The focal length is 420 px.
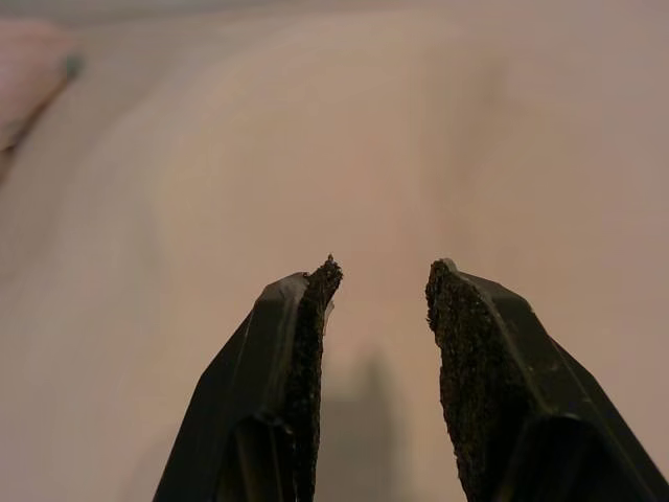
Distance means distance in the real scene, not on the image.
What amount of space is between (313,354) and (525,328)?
0.117ft

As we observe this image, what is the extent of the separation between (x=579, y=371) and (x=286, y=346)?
0.045 m

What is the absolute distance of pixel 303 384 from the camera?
0.067 meters

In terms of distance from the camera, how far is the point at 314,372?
0.233 feet

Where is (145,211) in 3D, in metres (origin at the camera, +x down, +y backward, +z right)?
(-0.022, -0.267, -0.120)

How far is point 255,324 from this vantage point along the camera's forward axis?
0.238ft

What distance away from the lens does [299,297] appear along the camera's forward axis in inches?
3.14

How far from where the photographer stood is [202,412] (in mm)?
62

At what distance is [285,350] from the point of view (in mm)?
68

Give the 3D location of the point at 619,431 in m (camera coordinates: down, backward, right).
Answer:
(0.026, -0.058, 0.039)

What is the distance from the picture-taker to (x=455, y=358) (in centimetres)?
8.3

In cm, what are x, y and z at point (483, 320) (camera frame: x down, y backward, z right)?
(1.3, -7.5, 2.6)

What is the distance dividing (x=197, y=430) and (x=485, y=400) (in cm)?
4.5

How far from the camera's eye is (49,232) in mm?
275

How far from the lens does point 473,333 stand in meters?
0.077
